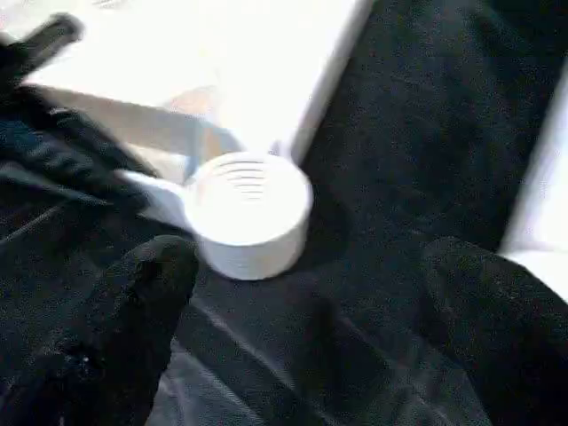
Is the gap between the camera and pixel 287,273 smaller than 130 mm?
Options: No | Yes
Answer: No
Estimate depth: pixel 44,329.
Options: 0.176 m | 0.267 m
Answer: 0.176 m
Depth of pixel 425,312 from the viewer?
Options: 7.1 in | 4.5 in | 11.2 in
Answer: 7.1 in
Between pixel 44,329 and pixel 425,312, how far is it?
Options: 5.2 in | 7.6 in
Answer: 7.6 in
